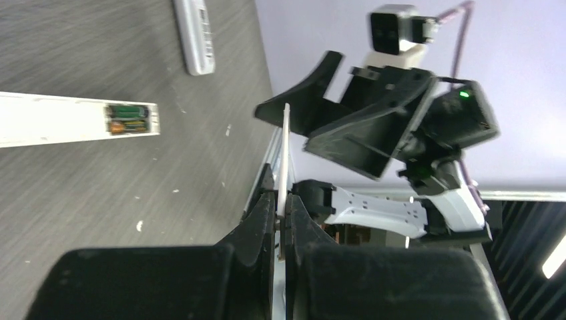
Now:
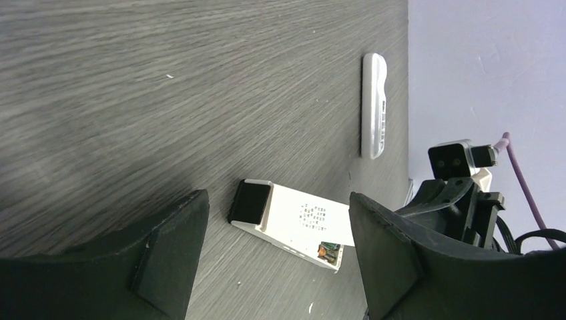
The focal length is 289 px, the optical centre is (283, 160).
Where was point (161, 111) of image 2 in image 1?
out of view
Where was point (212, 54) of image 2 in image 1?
out of view
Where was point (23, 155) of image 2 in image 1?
out of view
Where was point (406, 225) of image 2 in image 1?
on the gripper
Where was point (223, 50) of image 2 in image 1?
out of view
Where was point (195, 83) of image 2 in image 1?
out of view
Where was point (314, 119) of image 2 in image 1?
[83, 11]
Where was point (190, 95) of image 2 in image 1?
out of view
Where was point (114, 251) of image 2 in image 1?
on the gripper
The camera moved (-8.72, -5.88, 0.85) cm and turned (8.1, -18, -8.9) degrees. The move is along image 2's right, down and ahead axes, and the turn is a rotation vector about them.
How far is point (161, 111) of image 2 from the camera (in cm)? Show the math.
In image 1: out of view, so can't triangulate
Depth ≈ 13.1 cm
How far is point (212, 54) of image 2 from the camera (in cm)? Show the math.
In image 1: out of view, so can't triangulate
Depth ≈ 15.3 cm
